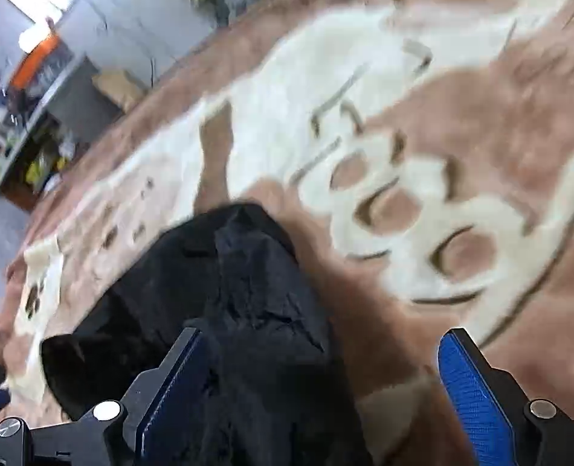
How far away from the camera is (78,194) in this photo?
33.28 inches

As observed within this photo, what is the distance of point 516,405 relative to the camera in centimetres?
6.6

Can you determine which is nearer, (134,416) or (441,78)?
(134,416)

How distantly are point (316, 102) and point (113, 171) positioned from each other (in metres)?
0.542

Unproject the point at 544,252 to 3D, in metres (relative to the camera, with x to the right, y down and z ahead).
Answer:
(0.158, 0.011, 0.191)

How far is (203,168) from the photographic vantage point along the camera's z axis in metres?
0.503

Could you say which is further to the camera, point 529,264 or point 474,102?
point 474,102

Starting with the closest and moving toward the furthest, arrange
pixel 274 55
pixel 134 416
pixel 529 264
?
pixel 134 416
pixel 529 264
pixel 274 55

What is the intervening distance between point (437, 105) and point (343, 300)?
18.9cm

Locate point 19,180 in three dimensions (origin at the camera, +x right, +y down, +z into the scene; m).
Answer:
(-1.429, -0.282, 1.591)

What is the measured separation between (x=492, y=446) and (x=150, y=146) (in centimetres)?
72.8

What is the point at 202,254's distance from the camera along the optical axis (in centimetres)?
30.7

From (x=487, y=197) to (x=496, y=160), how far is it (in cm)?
3.3

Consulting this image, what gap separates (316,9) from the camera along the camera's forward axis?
52.2 cm

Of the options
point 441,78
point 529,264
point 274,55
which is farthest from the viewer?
point 274,55

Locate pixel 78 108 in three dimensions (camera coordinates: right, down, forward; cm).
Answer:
(-92.6, -54.3, 138.7)

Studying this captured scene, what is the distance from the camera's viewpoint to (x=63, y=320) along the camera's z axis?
59.7cm

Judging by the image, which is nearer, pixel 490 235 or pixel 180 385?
pixel 180 385

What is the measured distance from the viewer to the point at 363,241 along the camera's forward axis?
28.4 centimetres

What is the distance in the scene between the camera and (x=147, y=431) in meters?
0.068

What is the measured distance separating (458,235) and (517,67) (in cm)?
17.4

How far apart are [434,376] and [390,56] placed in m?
0.330

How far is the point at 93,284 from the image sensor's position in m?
0.567
